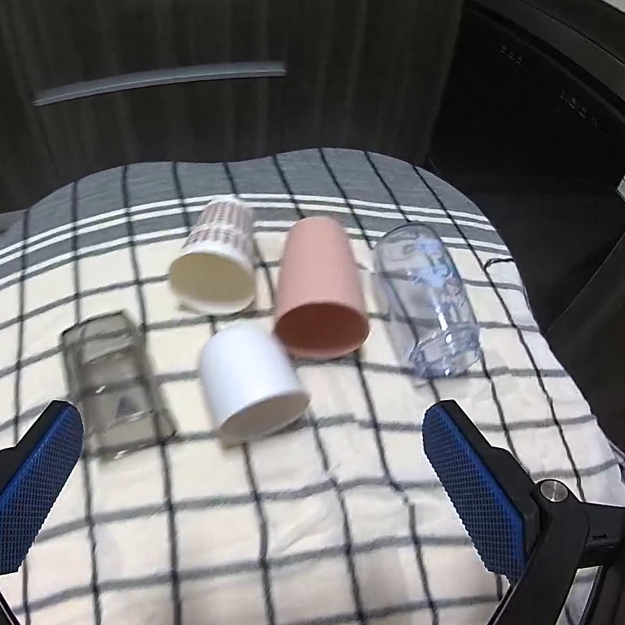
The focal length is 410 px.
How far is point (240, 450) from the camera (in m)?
0.286
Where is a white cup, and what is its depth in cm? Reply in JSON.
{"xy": [255, 393], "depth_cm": 24.6}
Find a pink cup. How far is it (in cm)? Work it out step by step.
Position in the image: (322, 320)
Endpoints: (321, 217), (321, 359)
Span in pixels = 359 − 217 = 142 px
True span ≈ 12.1 cm
Depth = focal length × true span / span in pixels = 410 × 12.1 / 142 = 34.9 cm
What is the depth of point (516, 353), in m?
0.328
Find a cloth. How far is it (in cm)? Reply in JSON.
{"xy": [308, 564], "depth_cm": 23.1}
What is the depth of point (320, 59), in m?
0.830
